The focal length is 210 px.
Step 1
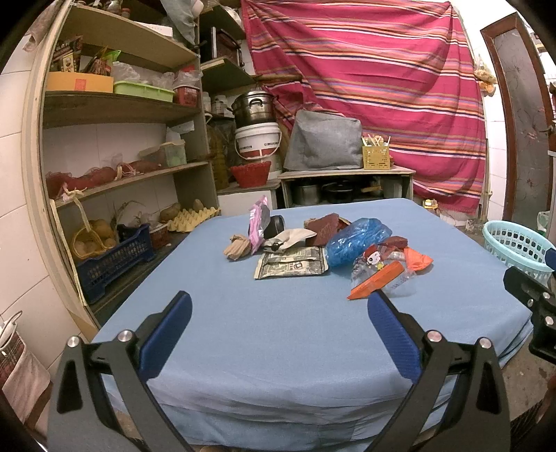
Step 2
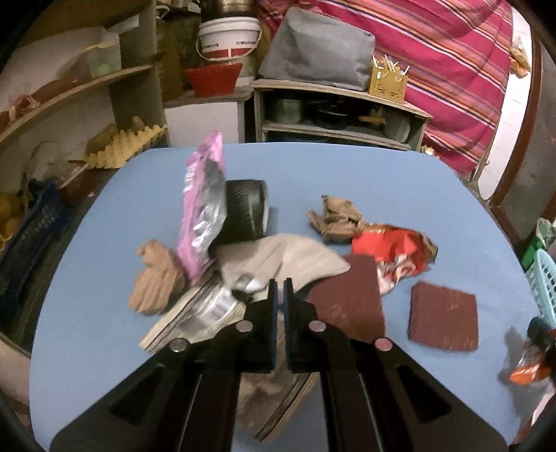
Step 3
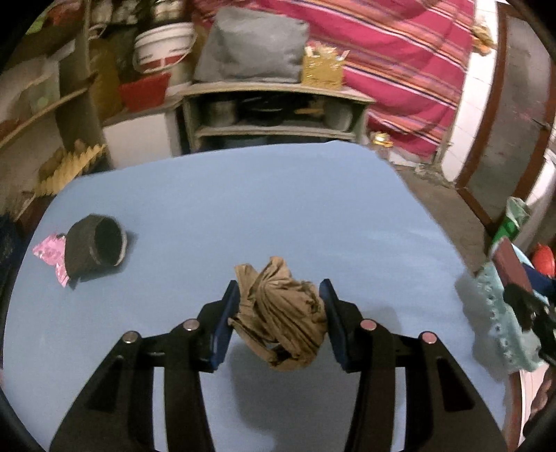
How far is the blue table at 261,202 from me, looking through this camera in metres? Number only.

0.270

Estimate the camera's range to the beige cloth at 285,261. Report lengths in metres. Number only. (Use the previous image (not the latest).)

0.162

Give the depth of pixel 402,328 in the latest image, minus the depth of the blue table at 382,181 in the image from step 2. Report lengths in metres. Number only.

-0.140

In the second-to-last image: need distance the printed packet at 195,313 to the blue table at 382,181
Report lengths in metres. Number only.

0.308

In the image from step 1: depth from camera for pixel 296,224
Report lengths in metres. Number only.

0.564

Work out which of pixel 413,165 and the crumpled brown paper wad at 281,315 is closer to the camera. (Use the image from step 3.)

crumpled brown paper wad at 281,315

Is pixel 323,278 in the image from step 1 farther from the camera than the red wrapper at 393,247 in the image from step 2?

yep

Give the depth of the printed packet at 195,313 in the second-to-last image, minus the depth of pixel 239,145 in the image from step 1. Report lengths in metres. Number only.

-1.161

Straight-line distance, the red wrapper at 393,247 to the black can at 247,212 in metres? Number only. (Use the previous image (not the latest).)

0.133

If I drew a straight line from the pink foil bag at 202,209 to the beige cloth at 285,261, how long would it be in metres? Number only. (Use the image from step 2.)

0.074

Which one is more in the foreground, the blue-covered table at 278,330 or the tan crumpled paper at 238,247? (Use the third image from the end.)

blue-covered table

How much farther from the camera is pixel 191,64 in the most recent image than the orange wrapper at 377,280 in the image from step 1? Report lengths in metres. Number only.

0.486

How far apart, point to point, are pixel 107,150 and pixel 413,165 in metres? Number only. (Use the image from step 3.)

1.964

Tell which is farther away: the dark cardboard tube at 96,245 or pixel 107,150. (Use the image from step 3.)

pixel 107,150

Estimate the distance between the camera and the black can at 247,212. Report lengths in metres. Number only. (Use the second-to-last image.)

0.179

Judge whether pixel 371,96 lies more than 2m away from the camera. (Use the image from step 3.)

nope

